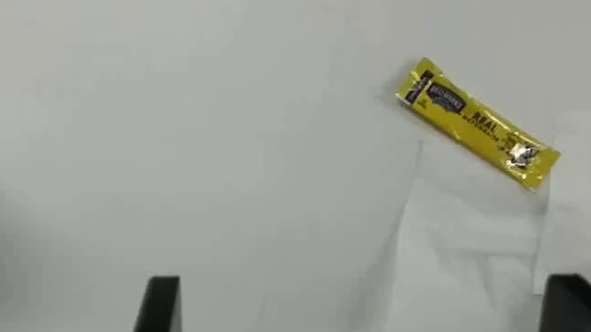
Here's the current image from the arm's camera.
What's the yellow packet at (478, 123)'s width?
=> 2.6 cm.
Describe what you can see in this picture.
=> A yellow condiment packet lies on a plain white surface beside some white paper or napkins, with two dark gripper fingers at the bottom edge.
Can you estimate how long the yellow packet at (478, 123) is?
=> 10.9 cm.
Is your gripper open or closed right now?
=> It is open, with its fingers spread wide apart.
